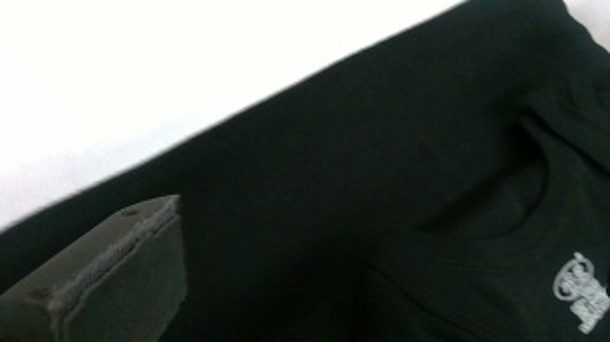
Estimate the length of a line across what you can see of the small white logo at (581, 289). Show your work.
Physical size ≈ 2.8 cm
Opposite edges: (565, 267), (602, 319)
Size in the image = √((602 - 565)² + (319 - 267)²) = 64 px
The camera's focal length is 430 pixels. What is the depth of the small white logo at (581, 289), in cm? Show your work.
Depth = focal length × physical size / size in the image = 430 × 2.8 / 64 = 18.8 cm
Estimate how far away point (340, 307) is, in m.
0.160
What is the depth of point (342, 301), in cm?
16.1
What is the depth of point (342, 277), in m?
0.165
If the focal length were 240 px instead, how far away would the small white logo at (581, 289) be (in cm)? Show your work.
Depth = focal length × physical size / size in the image = 240 × 2.8 / 64 = 10.5 cm
